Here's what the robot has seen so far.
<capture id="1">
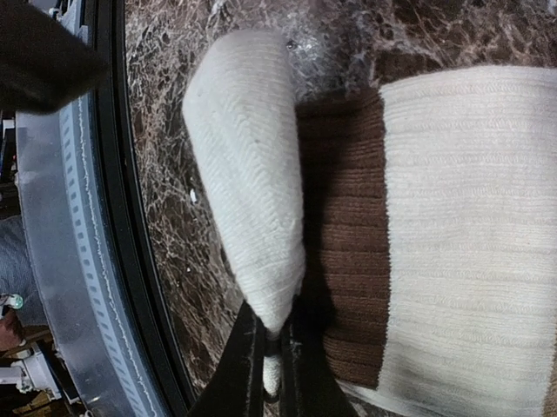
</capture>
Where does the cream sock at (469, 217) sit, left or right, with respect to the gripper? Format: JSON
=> {"value": "right"}
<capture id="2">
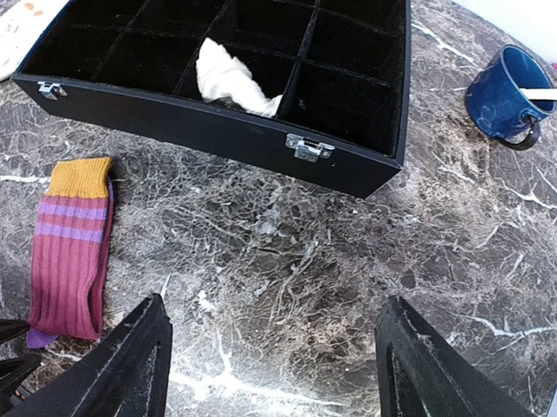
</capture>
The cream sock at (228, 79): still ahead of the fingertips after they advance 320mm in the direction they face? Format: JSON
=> {"value": false}
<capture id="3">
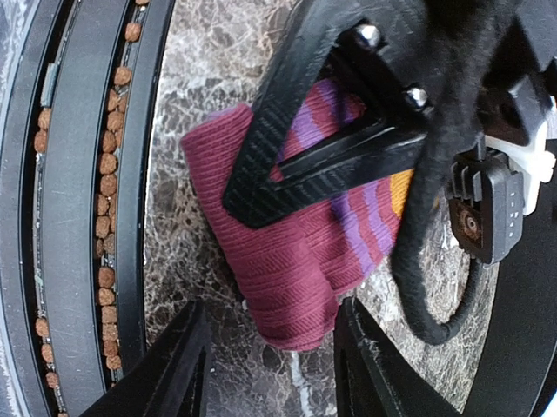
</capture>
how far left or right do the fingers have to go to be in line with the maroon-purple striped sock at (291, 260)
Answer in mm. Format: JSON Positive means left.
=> {"left_mm": -6}
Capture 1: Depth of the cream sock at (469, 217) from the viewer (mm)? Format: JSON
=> {"value_mm": 54}
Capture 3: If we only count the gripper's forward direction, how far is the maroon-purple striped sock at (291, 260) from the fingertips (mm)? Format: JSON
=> {"value_mm": 21}
